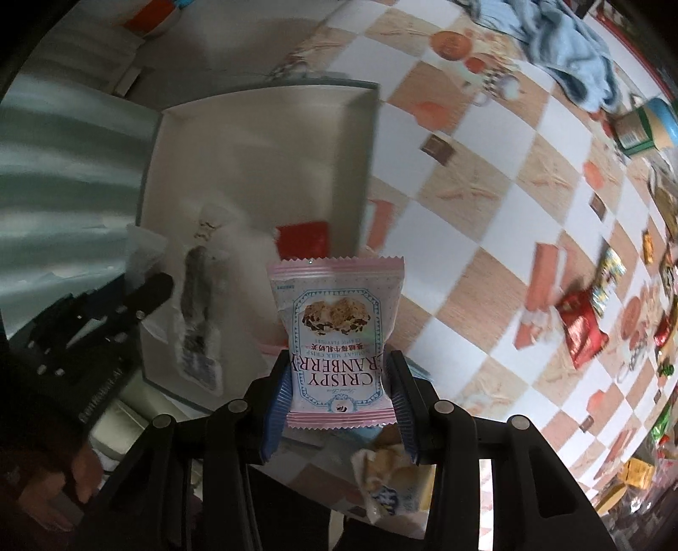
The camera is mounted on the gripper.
<question>What distance is the surface at (503, 250) from the camera at (centimeters)? No need to be exact. Digits only.</question>
<answer>18</answer>
<question>Determine whether the surface at (431, 157) is positioned farther from the camera than the surface at (446, 457). Write 1 for yes and 0 for no.</question>
<answer>1</answer>
<question>Please tell me the depth of the surface at (451, 240) as seen from the camera. (Unit: centimeters) No need to be exact. Digits only.</question>
<answer>18</answer>
